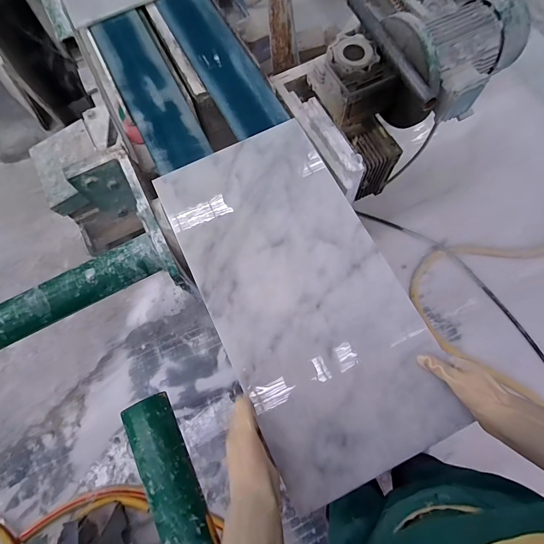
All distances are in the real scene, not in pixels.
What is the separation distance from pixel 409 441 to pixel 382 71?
634mm

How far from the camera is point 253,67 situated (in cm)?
72.5

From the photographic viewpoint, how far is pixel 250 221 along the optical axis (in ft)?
1.983

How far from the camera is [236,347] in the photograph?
54.4cm

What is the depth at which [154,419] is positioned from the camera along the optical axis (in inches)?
23.98

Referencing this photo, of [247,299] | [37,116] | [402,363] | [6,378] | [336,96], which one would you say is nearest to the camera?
[402,363]

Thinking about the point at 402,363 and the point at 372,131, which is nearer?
the point at 402,363

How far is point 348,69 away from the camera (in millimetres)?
617

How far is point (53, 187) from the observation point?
110.3 centimetres

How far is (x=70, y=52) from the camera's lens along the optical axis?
81.0 centimetres

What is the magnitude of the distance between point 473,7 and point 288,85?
1.200ft

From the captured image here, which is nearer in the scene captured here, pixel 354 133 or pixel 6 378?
pixel 354 133

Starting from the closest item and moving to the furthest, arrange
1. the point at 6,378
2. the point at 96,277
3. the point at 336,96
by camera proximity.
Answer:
1. the point at 336,96
2. the point at 96,277
3. the point at 6,378

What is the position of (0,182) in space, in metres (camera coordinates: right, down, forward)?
(-1.170, -0.387, 1.469)

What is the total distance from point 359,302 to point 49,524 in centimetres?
120.0

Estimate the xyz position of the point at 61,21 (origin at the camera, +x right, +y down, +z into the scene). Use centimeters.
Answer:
(-48.4, -57.7, 78.4)

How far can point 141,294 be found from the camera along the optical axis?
1.361 metres

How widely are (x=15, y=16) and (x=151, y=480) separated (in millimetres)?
1795

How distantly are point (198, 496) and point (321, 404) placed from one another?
286 millimetres

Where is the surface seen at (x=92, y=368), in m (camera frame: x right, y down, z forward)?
(-0.670, 0.361, 1.269)

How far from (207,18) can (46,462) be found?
1.412 metres

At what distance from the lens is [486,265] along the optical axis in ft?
4.410
